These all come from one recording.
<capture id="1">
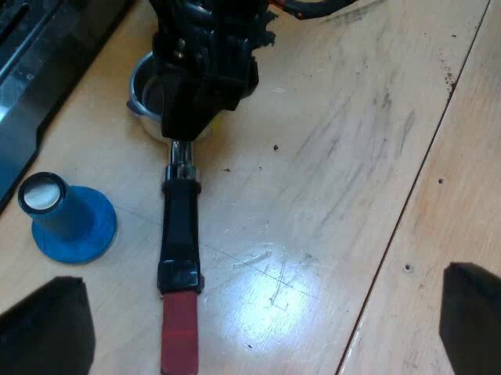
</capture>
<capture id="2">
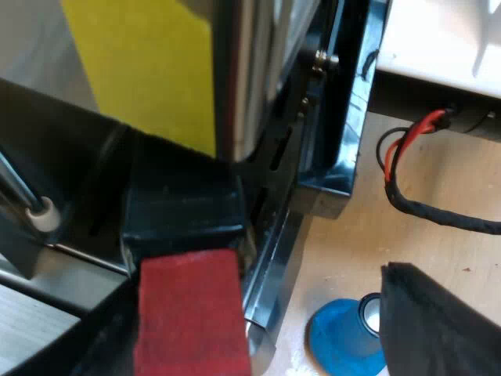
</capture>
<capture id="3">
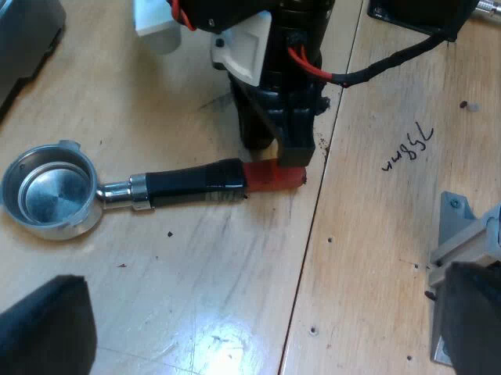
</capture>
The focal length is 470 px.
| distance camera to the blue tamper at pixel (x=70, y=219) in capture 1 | 26.5 cm |
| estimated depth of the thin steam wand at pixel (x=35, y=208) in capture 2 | 22.6 cm |
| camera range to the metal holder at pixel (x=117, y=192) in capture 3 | 33.6 cm |
